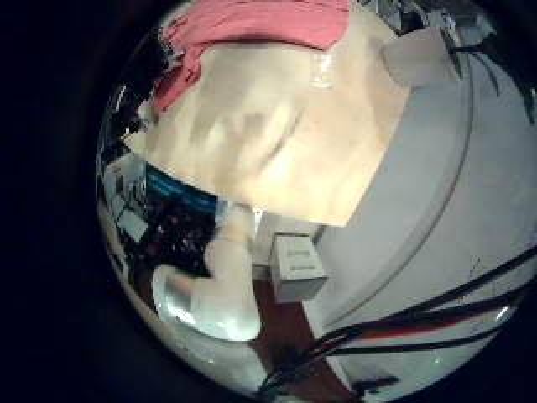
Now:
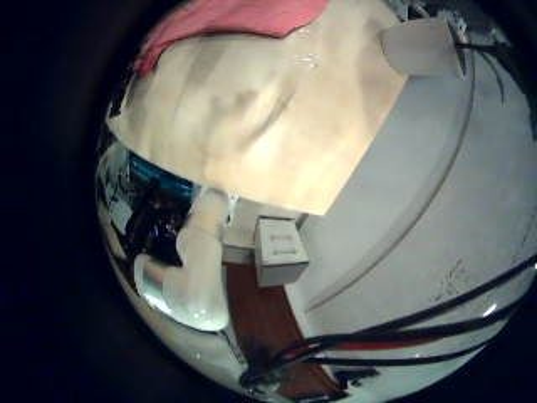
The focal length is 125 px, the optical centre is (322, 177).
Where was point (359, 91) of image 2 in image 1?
[368, 105]
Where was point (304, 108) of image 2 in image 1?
[320, 125]
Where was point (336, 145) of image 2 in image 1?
[351, 157]
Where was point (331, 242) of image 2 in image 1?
[349, 256]
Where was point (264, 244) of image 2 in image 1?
[281, 260]
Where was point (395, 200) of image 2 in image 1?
[412, 208]
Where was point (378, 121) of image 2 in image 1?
[388, 131]
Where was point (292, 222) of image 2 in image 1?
[308, 238]
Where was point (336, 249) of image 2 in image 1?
[355, 262]
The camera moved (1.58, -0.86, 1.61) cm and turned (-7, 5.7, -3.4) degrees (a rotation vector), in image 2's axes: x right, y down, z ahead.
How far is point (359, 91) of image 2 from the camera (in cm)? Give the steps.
Match in image 1: (368, 105)
Lens distortion: too large to triangulate
Estimated depth ≈ 27.9 cm
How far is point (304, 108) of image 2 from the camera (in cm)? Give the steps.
Match in image 1: (320, 125)
Lens distortion: too large to triangulate
Estimated depth ≈ 25.2 cm
